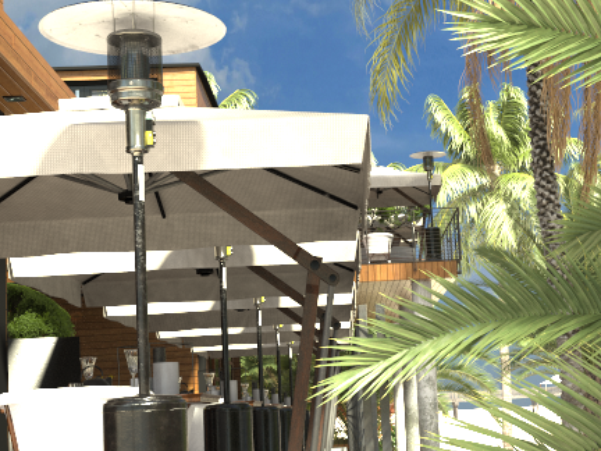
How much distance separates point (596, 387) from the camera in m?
2.93

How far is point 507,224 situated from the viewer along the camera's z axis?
4918 centimetres

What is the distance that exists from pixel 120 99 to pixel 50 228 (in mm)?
3061

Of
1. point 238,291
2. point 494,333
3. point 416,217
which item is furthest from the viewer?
point 416,217

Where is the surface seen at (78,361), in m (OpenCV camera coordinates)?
(-1.84, 1.14, 10.63)

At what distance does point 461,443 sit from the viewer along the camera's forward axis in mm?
2725

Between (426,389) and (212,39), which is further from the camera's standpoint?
(426,389)

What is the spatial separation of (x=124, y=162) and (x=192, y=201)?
7.31 feet

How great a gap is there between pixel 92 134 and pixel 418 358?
6.28ft

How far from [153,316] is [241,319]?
99 centimetres

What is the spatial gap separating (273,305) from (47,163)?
6.78m

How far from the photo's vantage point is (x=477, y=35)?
3.61 meters

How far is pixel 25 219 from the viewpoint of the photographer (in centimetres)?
765

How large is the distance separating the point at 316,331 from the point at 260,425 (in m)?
2.11

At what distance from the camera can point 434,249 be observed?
23077 millimetres

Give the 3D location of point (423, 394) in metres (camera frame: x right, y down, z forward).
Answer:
(2.27, 3.13, 22.69)

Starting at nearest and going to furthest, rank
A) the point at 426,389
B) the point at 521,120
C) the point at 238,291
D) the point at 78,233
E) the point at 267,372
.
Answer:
the point at 78,233
the point at 238,291
the point at 426,389
the point at 267,372
the point at 521,120

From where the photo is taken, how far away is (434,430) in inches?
889

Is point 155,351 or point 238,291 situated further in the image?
point 238,291

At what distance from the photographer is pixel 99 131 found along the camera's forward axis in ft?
17.4

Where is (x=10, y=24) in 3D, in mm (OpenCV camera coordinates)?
(-1865, -1302, 8336)

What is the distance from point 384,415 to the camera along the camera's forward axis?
4260mm

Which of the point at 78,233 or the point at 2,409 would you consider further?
the point at 78,233
